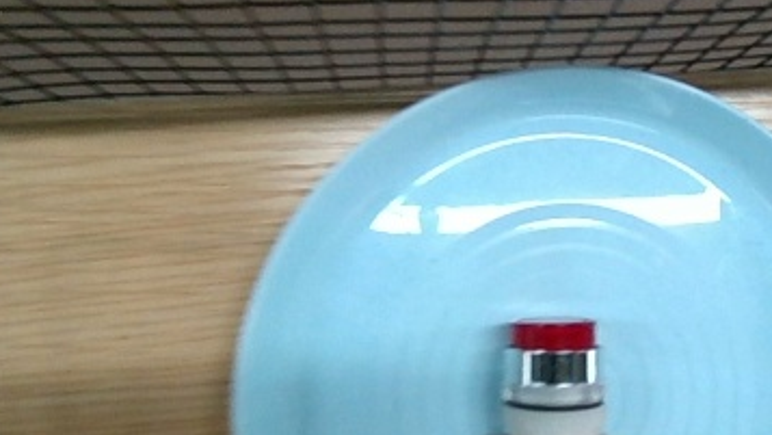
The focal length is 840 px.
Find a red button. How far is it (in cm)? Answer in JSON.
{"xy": [561, 336], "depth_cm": 23.6}
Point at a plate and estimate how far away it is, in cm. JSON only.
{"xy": [608, 195], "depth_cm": 24.8}
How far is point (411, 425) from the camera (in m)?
0.248
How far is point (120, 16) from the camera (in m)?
0.193
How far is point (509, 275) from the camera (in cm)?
24.8
